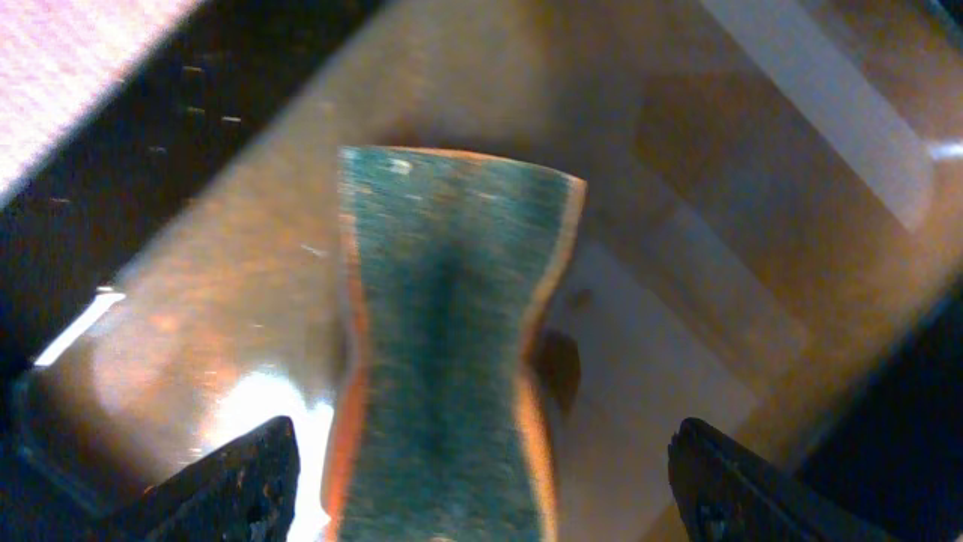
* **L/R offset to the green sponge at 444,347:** 0.8 centimetres left.
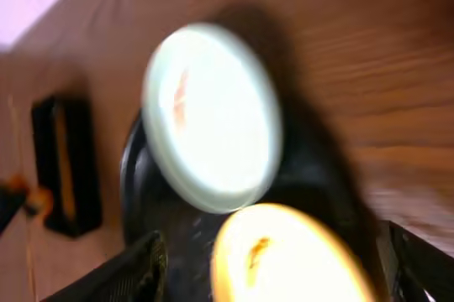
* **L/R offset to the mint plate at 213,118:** 5.5 centimetres left.
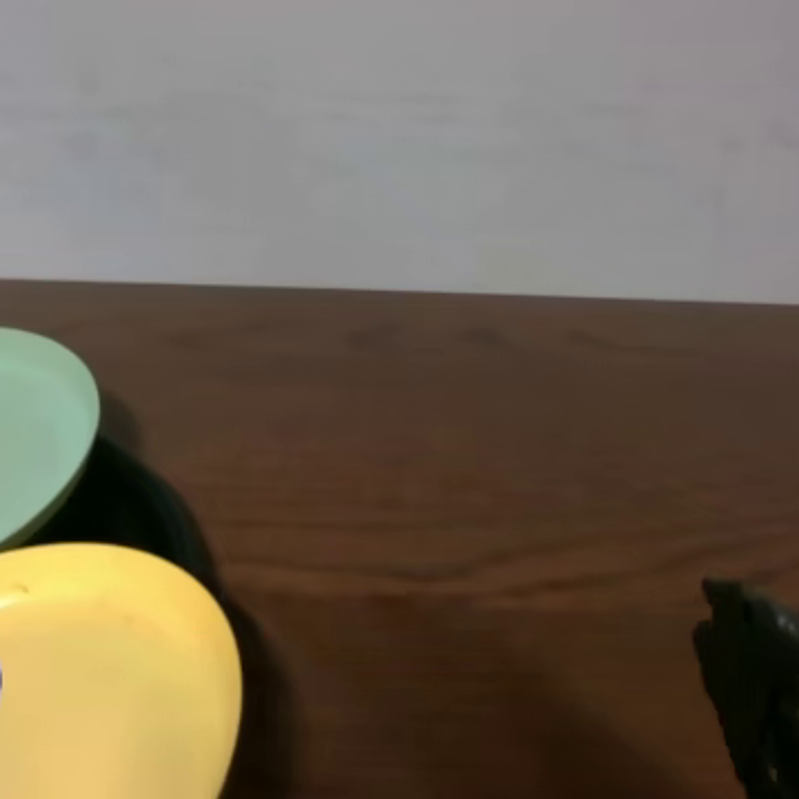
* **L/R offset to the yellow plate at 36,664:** 10.7 centimetres left.
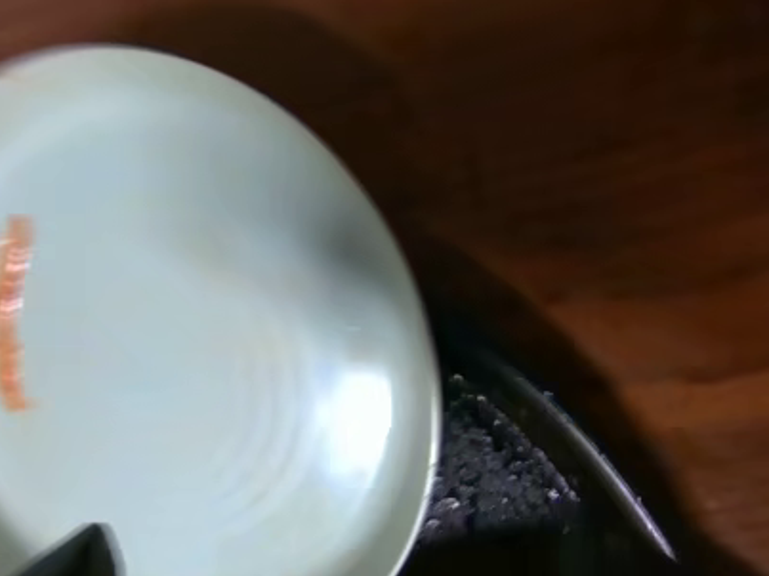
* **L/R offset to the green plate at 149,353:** 5.5 centimetres left.
